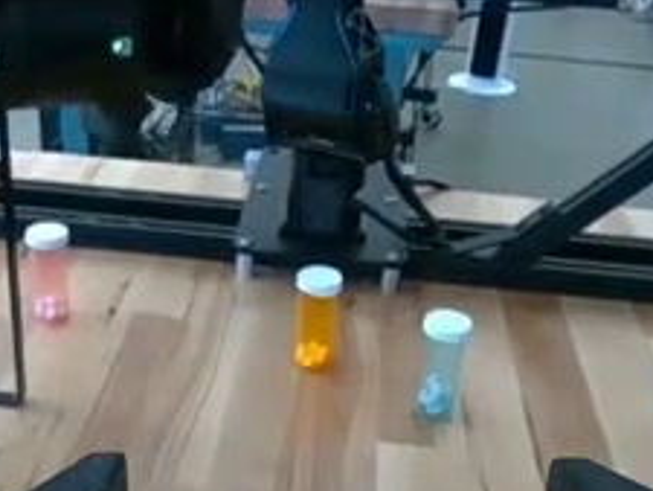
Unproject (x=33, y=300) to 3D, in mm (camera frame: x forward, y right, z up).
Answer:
(641, -204, -39)

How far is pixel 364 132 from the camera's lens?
664 millimetres

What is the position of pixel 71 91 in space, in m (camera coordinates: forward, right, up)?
(0.338, -0.092, 0.054)

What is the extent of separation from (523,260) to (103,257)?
1.041 feet

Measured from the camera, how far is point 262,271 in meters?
0.708

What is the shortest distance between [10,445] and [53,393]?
5.3cm

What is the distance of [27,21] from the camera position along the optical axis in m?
0.319

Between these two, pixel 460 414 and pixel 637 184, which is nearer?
pixel 460 414

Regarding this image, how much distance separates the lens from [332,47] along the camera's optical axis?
0.626 m

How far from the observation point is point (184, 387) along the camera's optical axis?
1.850ft

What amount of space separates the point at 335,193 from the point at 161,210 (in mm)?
155

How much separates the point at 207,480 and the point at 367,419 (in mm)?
109

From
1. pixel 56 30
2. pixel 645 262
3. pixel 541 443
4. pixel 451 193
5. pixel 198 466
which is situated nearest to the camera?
pixel 56 30

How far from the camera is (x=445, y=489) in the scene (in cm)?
49.8

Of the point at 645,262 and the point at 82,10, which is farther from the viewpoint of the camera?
the point at 645,262

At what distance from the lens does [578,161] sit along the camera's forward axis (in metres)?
3.132

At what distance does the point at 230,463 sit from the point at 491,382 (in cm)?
18.7

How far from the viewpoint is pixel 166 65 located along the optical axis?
361 mm

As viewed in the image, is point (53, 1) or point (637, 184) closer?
point (53, 1)

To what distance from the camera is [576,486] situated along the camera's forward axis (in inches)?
3.89

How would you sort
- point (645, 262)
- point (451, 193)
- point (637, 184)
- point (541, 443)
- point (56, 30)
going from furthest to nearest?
point (451, 193) > point (645, 262) > point (637, 184) > point (541, 443) > point (56, 30)

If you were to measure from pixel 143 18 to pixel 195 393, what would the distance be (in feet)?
0.893

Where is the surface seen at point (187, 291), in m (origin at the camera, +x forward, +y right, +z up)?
(0.671, -0.101, -0.034)
